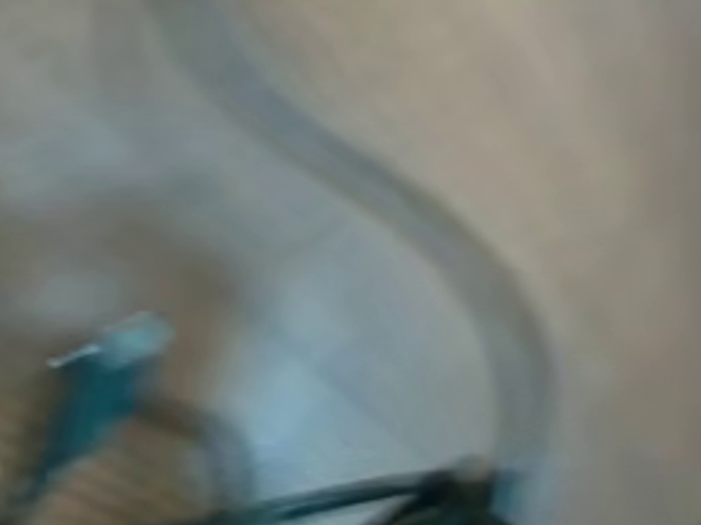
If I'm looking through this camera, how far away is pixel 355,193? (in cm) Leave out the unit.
27.9
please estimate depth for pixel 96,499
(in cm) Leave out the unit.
22.3
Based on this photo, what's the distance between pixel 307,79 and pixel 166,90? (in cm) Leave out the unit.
5.1
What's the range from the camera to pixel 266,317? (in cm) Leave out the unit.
25.9
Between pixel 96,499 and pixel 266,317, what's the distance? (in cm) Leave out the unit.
7.1
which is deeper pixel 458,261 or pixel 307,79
pixel 458,261
